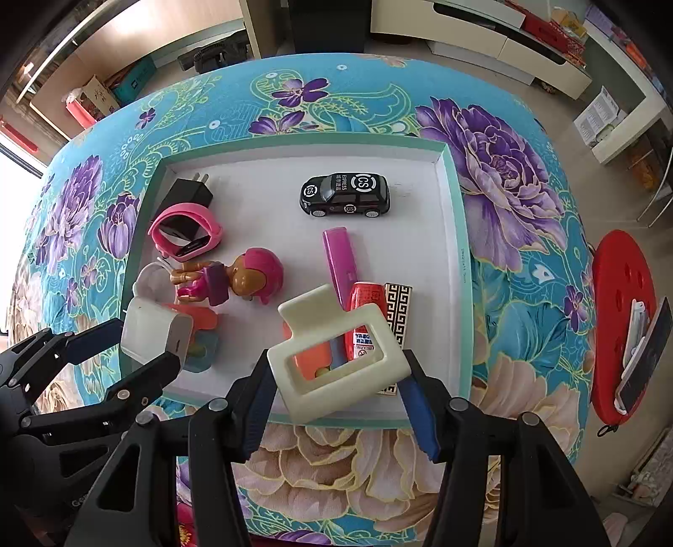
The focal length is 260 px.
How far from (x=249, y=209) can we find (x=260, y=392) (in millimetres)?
173

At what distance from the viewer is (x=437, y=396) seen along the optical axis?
0.08 meters

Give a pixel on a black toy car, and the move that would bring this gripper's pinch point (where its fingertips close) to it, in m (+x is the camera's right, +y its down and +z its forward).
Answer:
[345,194], offset (0.006, -0.107, 0.055)

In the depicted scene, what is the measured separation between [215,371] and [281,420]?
0.07 m

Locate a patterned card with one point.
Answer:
(399, 311)

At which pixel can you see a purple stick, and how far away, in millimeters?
(340, 258), 191 millimeters

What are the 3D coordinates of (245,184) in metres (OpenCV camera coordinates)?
(-0.084, -0.099, 0.218)

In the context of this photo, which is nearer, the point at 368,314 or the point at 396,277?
the point at 368,314

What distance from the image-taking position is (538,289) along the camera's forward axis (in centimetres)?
18.9

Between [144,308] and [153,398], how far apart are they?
0.188 ft

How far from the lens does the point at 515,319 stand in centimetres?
18.4

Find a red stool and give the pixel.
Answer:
(622,319)

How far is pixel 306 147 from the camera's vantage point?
210mm

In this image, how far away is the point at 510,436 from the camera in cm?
6.0

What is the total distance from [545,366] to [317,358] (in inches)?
8.27

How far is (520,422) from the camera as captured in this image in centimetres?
6.1

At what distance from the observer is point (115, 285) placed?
20.9 cm

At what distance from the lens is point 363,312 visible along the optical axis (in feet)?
0.34

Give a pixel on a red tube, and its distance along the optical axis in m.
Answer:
(366, 293), 0.165 m

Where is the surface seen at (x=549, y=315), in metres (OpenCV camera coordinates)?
(0.205, 0.025, 0.183)

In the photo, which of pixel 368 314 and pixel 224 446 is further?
pixel 368 314

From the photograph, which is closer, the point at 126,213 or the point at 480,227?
the point at 480,227
